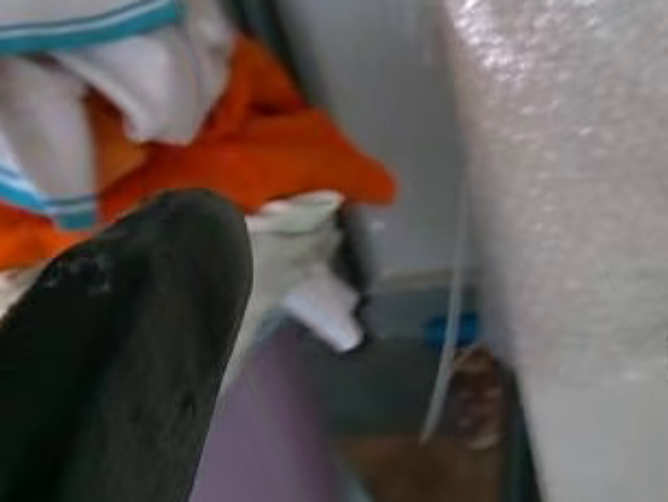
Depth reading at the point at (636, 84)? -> Its depth is about 16in.
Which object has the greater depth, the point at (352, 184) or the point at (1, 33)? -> My answer is the point at (352, 184).
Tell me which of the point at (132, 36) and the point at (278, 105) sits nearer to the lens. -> The point at (132, 36), I think.
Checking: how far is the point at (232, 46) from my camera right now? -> Around 18in.
